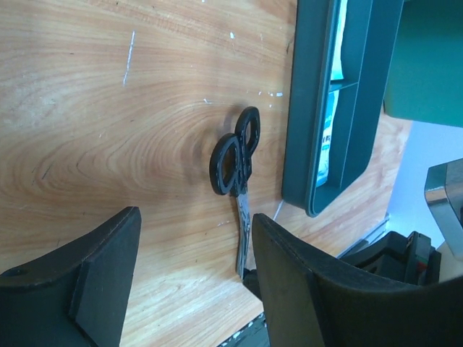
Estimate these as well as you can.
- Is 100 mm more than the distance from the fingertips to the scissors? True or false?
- true
